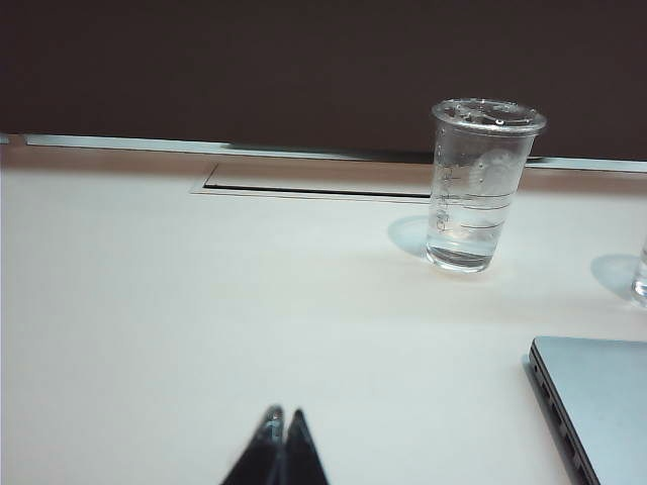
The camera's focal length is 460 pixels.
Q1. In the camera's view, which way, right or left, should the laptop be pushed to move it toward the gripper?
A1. left

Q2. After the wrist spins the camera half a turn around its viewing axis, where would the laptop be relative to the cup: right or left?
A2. left

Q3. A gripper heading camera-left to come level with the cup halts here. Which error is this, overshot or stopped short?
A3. overshot

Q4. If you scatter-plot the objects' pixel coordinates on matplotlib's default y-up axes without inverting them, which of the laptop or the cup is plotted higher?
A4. the laptop

